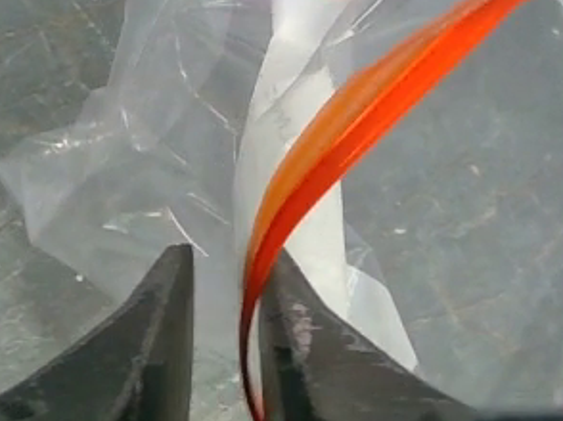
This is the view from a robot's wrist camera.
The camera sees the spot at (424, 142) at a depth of 0.39 m.
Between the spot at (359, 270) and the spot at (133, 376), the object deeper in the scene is the spot at (359, 270).
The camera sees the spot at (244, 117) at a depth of 0.34 m.
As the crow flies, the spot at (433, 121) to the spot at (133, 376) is 0.33 m.
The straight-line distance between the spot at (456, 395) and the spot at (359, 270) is 0.08 m.
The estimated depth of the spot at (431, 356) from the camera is 0.38 m.
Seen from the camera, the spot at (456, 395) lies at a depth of 0.39 m.
